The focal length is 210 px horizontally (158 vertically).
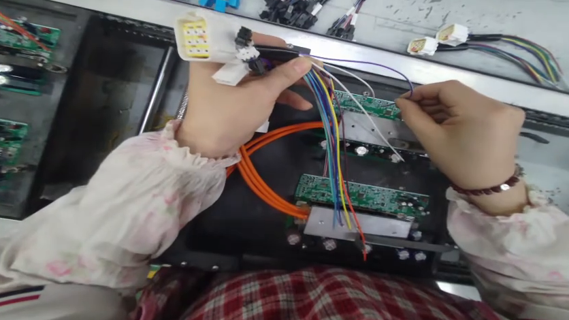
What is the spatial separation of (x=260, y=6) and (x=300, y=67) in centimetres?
18.2

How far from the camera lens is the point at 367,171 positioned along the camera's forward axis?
0.827ft

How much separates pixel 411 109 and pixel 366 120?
4.4cm

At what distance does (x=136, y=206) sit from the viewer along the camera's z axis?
0.495 ft

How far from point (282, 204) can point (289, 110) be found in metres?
0.139

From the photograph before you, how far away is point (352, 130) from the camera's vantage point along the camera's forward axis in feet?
0.696

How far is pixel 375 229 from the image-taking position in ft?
0.787

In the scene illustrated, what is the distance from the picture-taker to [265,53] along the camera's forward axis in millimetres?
146

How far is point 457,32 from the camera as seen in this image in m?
0.210

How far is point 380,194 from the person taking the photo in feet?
0.858

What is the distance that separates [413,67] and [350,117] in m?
0.124

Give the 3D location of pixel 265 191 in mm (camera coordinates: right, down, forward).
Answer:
(-19, 43, 241)

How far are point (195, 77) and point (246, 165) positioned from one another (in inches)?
5.08

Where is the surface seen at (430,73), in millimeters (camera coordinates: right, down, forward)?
(175, -136, 223)

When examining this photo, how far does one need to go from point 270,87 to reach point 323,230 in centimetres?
19.8

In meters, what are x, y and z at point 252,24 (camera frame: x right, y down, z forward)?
(-0.035, -0.193, 0.205)

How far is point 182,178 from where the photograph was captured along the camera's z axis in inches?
5.87

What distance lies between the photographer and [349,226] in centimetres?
23.5
